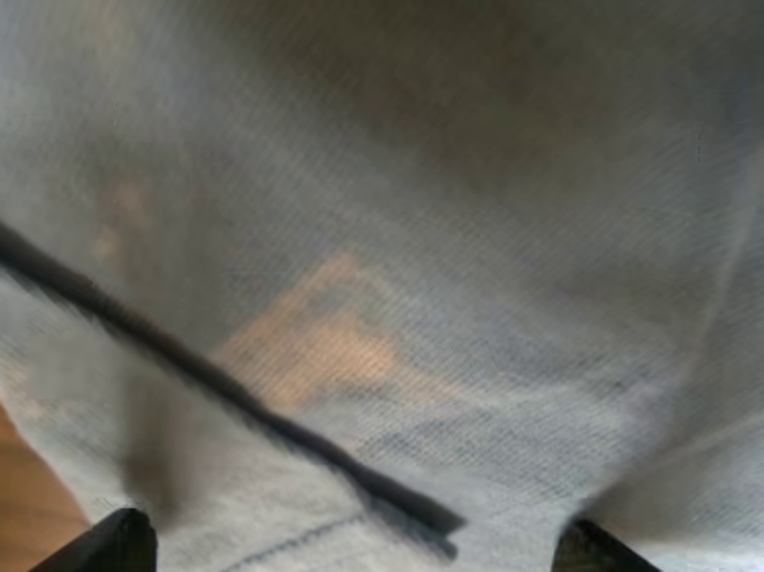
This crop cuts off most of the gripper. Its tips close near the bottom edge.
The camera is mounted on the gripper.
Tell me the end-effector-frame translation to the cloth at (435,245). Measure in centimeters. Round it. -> 1 right, then 5 up, then 1 back
